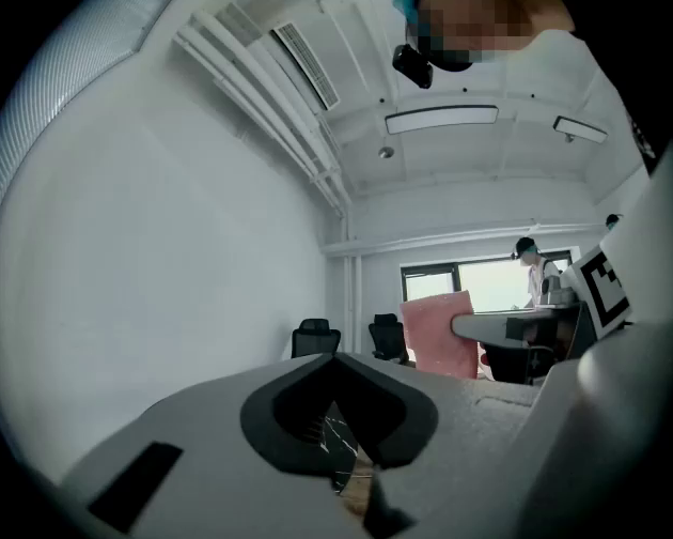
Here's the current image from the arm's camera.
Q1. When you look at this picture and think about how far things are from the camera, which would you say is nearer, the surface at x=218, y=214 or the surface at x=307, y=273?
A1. The surface at x=218, y=214

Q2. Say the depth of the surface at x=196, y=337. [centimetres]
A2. About 78.4 cm

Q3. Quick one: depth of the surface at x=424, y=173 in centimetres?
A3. About 222.3 cm

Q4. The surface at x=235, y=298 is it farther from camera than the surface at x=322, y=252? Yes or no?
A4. No

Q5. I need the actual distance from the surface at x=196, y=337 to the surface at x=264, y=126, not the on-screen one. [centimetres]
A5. About 177.0 cm

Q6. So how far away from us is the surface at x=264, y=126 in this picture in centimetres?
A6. About 110.1 cm

